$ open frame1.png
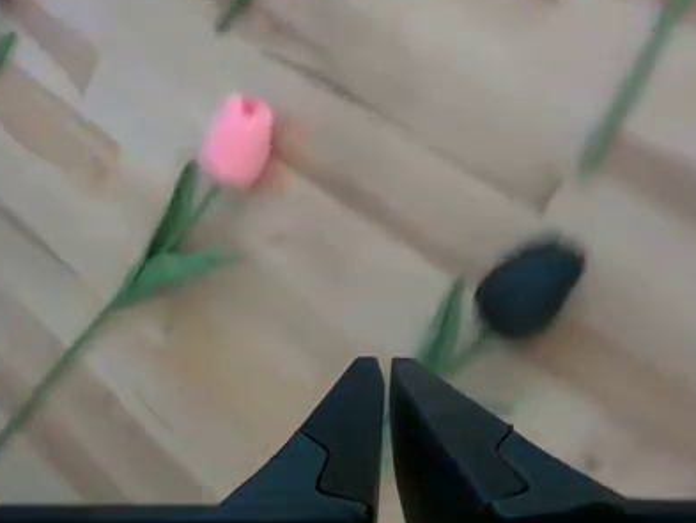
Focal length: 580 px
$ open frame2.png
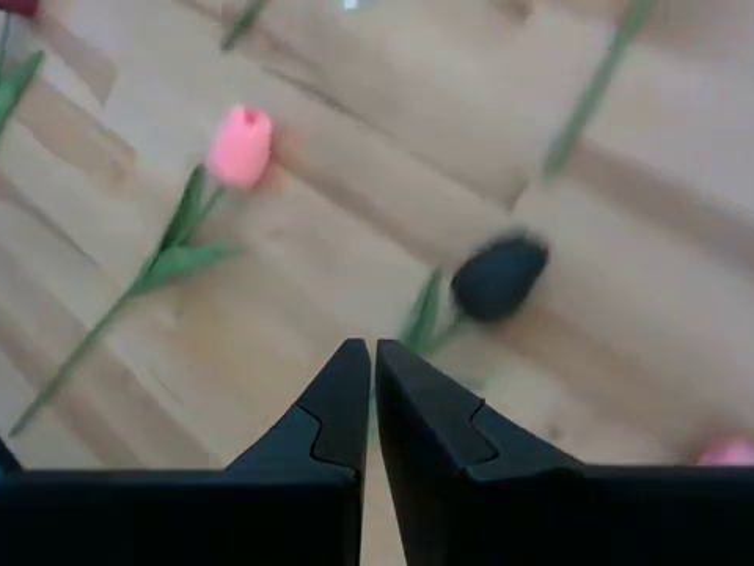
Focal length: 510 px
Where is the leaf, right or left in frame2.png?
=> left
